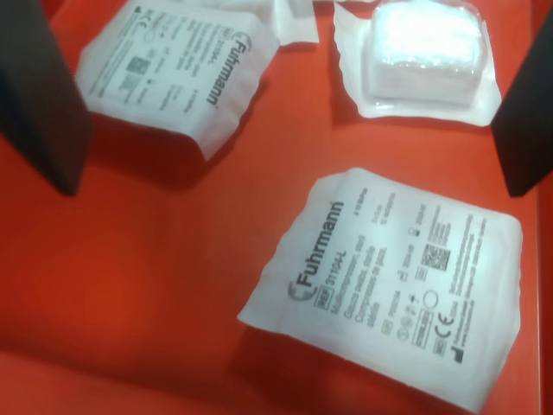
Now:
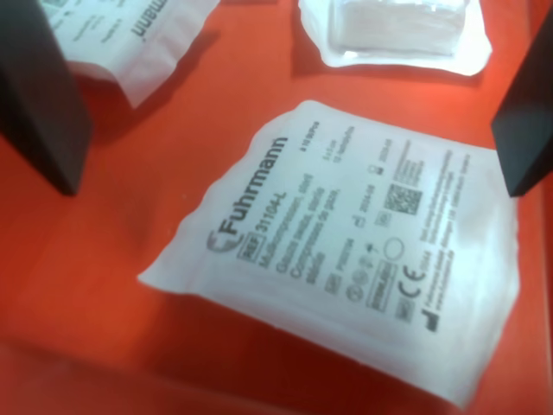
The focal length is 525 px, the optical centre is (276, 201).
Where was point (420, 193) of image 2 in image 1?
[448, 252]
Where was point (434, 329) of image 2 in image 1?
[460, 361]
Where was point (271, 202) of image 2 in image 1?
[335, 260]
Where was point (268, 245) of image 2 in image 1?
[336, 296]
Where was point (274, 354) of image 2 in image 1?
[336, 370]
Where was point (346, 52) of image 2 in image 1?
[378, 103]
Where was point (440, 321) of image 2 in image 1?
[464, 354]
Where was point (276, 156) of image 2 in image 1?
[336, 220]
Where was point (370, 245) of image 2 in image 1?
[412, 296]
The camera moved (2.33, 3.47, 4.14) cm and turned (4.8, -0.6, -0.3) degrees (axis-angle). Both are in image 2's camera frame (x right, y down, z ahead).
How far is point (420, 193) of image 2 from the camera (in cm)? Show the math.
In image 1: (448, 252)
Lens distortion: small
With the camera's turn undone = (448, 252) rotated by (-4.8, 0.6, 0.3) degrees = (456, 298)
Parallax in y = 298 - 193 = 105 px
Pixels from centre = 298 - 201 = 97 px
Depth = (focal length · move down - pixels from centre · move ahead) / parallax = (525 · 3.47 - 97 · 4.14) / 105 = (1821.75 - 401.58) / 105 = 1420.17 / 105 = 13.5 cm
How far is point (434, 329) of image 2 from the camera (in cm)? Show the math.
In image 1: (460, 361)
Lens distortion: small
With the camera's turn undone = (460, 361) rotated by (-4.8, 0.6, 0.3) degrees = (471, 412)
Parallax in y = 412 - 329 = 83 px
Pixels from centre = 412 - 201 = 211 px
Depth = (focal length · move down - pixels from centre · move ahead) / parallax = (525 · 3.47 - 211 · 4.14) / 83 = (1821.75 - 873.54) / 83 = 948.21 / 83 = 11.4 cm
